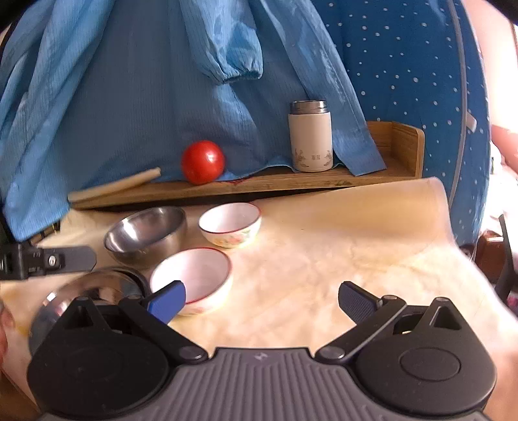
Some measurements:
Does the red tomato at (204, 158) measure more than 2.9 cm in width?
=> Yep
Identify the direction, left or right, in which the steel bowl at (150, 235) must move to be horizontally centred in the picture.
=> Right
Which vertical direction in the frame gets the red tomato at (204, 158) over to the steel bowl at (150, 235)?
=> Down
